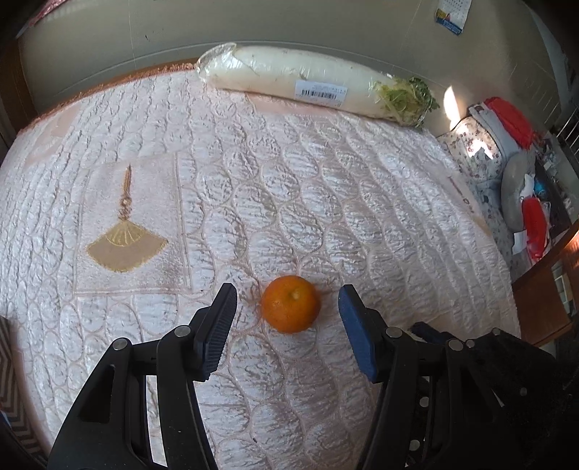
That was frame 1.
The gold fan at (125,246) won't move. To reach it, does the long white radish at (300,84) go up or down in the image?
Down
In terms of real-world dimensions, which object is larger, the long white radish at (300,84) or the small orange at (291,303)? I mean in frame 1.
The long white radish
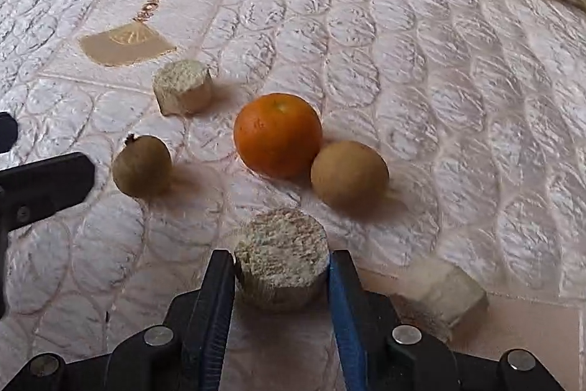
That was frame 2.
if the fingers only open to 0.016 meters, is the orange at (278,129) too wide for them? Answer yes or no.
Yes
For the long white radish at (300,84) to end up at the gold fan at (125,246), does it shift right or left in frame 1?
Left
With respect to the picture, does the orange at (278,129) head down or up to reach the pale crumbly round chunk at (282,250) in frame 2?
Down
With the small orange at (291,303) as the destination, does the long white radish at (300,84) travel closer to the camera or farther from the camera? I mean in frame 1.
Closer
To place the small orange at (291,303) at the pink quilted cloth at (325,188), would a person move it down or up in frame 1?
Up
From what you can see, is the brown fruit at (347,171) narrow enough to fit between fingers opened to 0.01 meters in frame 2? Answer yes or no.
No
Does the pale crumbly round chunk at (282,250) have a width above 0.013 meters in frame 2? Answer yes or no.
Yes
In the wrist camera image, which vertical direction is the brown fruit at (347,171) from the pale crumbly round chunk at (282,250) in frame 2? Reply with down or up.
Up
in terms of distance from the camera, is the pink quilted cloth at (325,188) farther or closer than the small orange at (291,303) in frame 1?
Farther
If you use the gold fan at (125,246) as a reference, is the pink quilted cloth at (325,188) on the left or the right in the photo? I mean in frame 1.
Right
